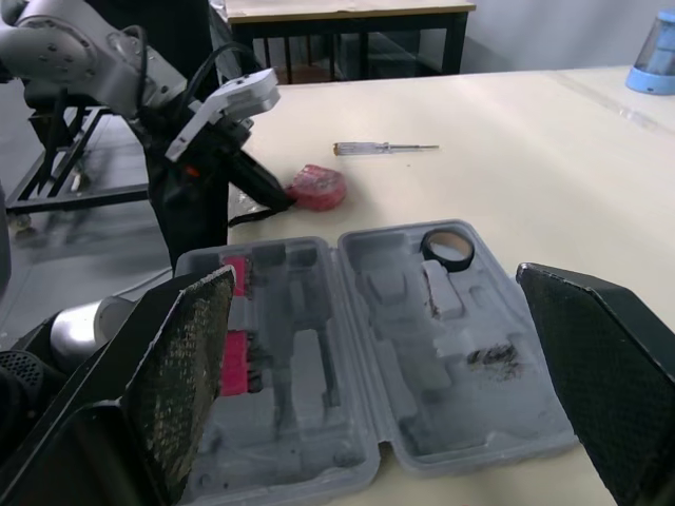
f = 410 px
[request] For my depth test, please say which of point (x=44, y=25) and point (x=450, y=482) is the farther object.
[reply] point (x=44, y=25)
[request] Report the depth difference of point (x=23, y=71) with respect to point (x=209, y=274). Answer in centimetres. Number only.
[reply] 22.0
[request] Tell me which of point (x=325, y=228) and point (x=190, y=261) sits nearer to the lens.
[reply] point (x=190, y=261)
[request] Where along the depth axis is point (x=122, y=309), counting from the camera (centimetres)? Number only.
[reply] 40.3
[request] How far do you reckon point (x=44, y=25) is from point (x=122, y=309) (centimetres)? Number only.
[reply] 24.5
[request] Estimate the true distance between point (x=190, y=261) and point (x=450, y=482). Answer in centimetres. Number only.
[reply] 24.3
